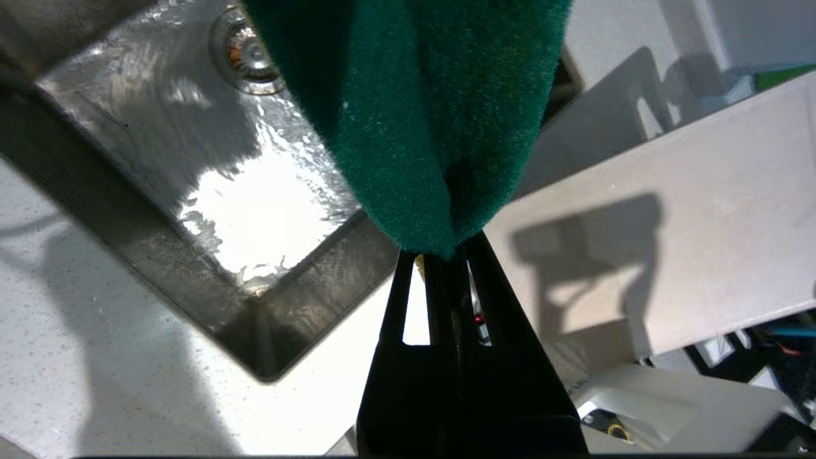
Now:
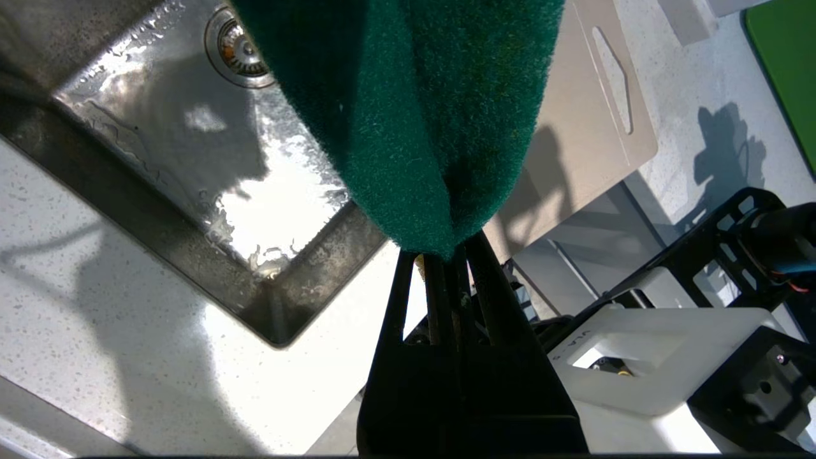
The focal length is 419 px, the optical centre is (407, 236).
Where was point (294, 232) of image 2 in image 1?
[286, 249]
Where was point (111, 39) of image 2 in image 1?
[108, 28]
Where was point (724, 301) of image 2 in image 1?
[712, 354]
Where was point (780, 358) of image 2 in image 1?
[801, 450]
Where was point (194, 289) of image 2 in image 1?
[179, 316]
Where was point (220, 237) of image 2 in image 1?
[207, 249]
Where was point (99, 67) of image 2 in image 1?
[92, 57]
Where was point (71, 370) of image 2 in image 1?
[29, 399]
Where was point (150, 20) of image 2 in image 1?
[153, 13]
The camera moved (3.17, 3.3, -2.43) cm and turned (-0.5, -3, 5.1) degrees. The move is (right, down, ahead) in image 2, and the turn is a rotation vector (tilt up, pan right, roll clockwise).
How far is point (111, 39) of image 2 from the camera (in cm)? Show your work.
Match in image 1: (108, 28)
Lens distortion: small
Corrected for the turn = (108, 28) rotated by (0.5, 3, -5.1) degrees = (122, 57)
Shift in y = 57 - 39 = 18 px
Pixels from centre = 57 - 236 = -179 px
Depth = (focal length * move down - pixels from centre * move ahead) / shift = (419 * 3.3 - (-179) * (-2.43)) / 18 = (1382.7 - 434.97) / 18 = 947.73 / 18 = 52.7 cm
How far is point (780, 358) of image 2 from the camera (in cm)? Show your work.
Match in image 1: (801, 450)
Lens distortion: small
Corrected for the turn = (801, 450) rotated by (0.5, 3, -5.1) degrees = (861, 418)
Shift in x = 861 - 780 = 81 px
Pixels from centre = 861 - 407 = 454 px
Depth = (focal length * move right - pixels from centre * move ahead) / shift = (419 * 3.17 - 454 * (-2.43)) / 81 = (1328.23 - (-1103.22)) / 81 = 2431.45 / 81 = 30.0 cm
